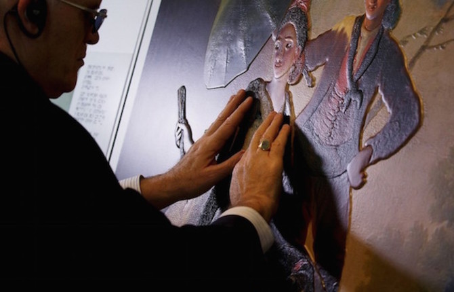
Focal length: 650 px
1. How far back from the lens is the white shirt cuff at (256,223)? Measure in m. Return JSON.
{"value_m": 1.040}
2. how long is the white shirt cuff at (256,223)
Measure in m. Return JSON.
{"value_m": 0.085}
